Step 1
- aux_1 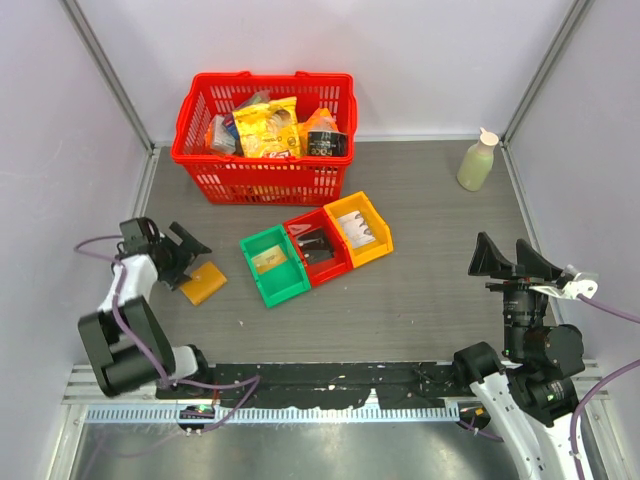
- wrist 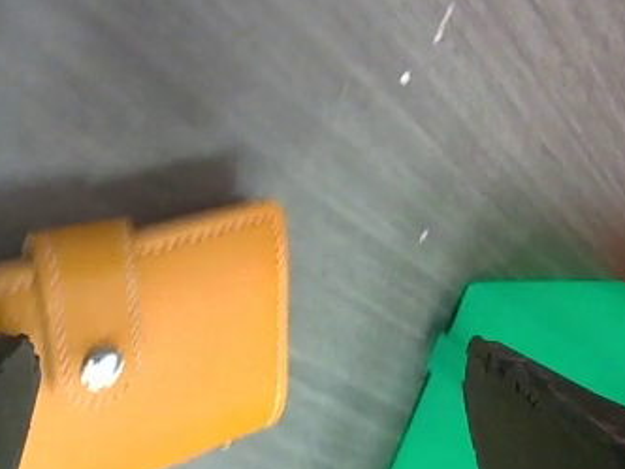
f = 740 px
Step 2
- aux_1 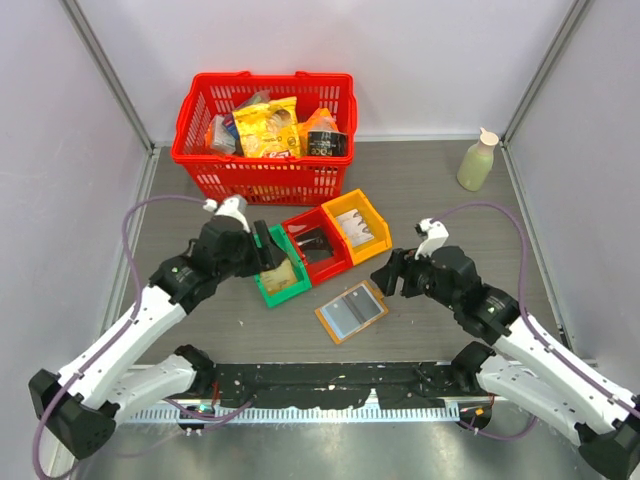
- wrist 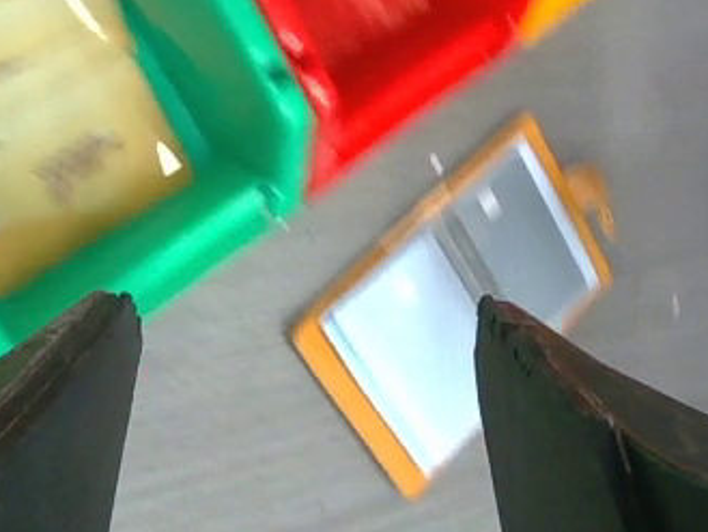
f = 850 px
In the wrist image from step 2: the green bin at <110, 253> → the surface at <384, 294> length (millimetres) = 126
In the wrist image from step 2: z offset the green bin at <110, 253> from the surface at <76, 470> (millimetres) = 178
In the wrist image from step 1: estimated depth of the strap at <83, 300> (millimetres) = 155
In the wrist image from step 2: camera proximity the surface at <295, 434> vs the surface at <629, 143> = surface at <295, 434>
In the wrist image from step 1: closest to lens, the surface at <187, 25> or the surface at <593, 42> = surface at <187, 25>
